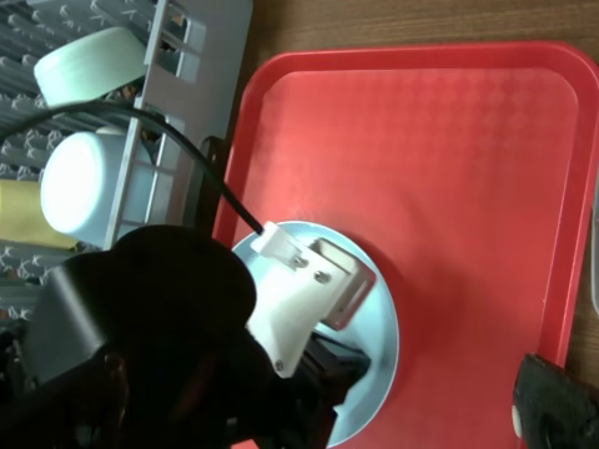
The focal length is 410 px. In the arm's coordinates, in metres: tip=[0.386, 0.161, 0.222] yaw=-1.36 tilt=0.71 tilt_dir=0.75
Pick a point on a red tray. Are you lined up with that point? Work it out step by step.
Red tray: pixel (419, 147)
Going straight down, the gripper lands at: (446, 317)
Offset right in the image ≈ -0.014 m
Offset up in the image ≈ 0.133 m
Image right, in the arm's axes = (cos(yaw), sin(yaw)) = (cos(-1.36), sin(-1.36)) = (0.209, -0.978)
Image up, in the arm's axes = (-sin(yaw), cos(yaw)) = (0.978, 0.209)
Move = offset right * image right + offset up * image up = -0.014 * (0.209, -0.978) + 0.133 * (0.978, 0.209) = (0.127, 0.041) m
New position = tip + move = (0.386, 0.161) + (0.127, 0.041) = (0.513, 0.202) m
Distance to move = sqrt(0.127^2 + 0.041^2) = 0.133 m
Lined up (within 0.02 m)? 0.133 >= 0.02, so no
